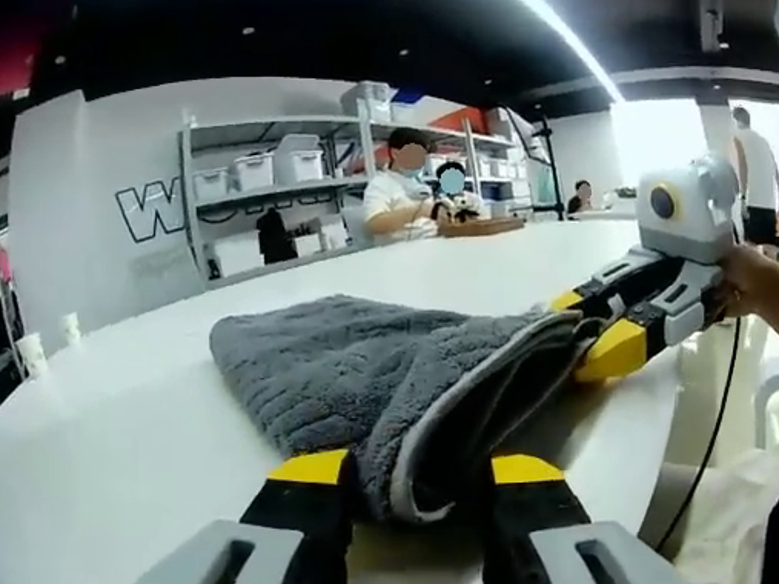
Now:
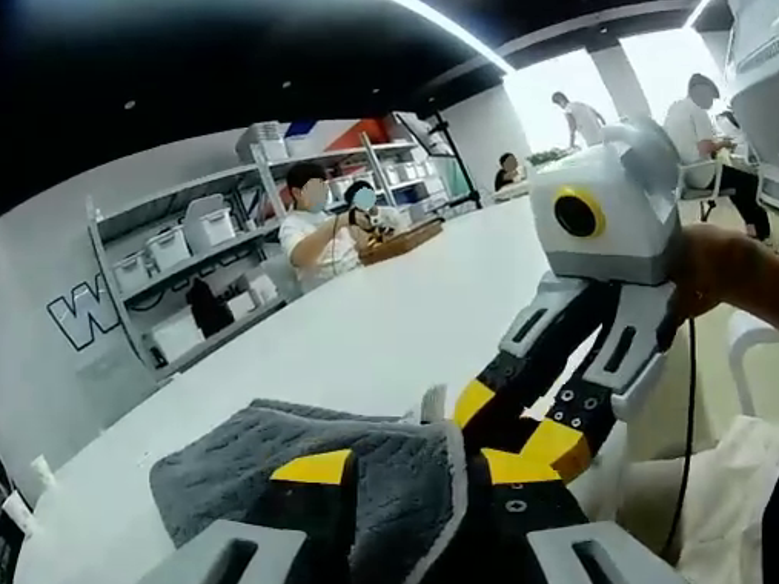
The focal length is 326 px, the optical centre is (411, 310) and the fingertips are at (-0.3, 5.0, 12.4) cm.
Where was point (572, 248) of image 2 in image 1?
[656, 226]
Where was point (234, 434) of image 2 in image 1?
[318, 308]
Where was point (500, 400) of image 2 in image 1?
[585, 305]
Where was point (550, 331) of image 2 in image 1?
[629, 276]
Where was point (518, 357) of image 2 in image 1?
[603, 284]
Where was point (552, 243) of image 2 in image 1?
[644, 220]
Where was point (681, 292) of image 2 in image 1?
[723, 277]
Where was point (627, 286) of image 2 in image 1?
[688, 262]
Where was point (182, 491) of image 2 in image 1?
[251, 339]
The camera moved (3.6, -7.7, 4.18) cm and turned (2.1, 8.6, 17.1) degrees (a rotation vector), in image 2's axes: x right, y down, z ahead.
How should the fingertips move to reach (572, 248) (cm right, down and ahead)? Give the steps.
In image 1: (656, 226)
Lens distortion: too large to triangulate
Depth by eye: about 15.3 cm
Right of the camera: about 8.4 cm
Down from the camera: about -3.2 cm
Offset = (right, down, depth) - fingertips = (8.4, -3.2, 15.3) - (-0.3, 5.0, 12.4) = (8.7, -8.2, 2.9) cm
Would the fingertips close on that exact spot? no
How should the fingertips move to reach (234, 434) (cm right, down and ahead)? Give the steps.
In image 1: (318, 308)
Lens distortion: too large to triangulate
Depth by eye: about 27.2 cm
Right of the camera: about -17.6 cm
Down from the camera: about 12.3 cm
Offset = (right, down, depth) - fingertips = (-17.6, 12.3, 27.2) - (-0.3, 5.0, 12.4) = (-17.3, 7.3, 14.8) cm
Would the fingertips close on that exact spot? no
